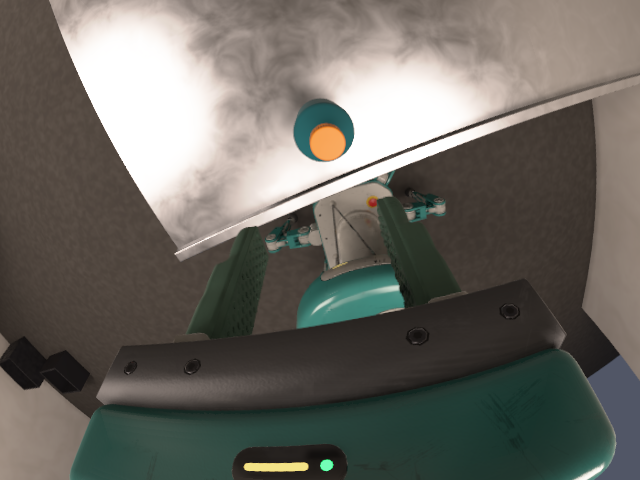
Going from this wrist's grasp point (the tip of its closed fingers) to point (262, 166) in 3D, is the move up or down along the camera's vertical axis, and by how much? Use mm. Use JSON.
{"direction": "up", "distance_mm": 104}

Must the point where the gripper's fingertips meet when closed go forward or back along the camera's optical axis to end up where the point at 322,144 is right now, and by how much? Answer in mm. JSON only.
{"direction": "forward", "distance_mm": 113}

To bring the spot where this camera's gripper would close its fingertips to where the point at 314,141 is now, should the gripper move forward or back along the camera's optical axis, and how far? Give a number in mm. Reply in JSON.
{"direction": "forward", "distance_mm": 112}

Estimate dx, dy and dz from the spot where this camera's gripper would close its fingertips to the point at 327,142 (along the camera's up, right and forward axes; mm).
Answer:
(82, 7, 113)

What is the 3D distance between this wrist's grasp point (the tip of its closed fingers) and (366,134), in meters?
0.319

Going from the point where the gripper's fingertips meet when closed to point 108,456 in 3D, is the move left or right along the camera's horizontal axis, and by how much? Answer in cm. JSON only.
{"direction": "left", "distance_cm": 4.4}

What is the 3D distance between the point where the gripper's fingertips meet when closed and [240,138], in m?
0.326

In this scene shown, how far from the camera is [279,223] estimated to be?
1.441m

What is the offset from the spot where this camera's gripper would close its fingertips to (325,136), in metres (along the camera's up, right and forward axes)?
(0.086, 0.005, 0.110)

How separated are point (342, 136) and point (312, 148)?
0.095 feet

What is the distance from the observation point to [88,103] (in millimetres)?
1081

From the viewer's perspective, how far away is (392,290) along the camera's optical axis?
602 millimetres

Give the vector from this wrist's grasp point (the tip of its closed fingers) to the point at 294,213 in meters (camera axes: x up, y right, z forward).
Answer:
(0.116, -0.117, 1.250)

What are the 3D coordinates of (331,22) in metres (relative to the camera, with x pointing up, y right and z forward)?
(0.296, 0.016, 0.347)

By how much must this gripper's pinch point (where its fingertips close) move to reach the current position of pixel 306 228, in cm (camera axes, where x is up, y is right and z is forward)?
(4.0, -5.3, 106.1)

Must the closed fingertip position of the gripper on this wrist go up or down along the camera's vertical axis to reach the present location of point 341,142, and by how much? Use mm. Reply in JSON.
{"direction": "up", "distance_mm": 82}

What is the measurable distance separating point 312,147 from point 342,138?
2.8 centimetres

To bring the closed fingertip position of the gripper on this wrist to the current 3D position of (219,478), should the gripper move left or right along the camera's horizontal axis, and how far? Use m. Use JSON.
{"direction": "left", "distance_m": 0.017}

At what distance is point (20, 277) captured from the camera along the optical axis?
1548 millimetres

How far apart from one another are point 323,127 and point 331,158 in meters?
0.030
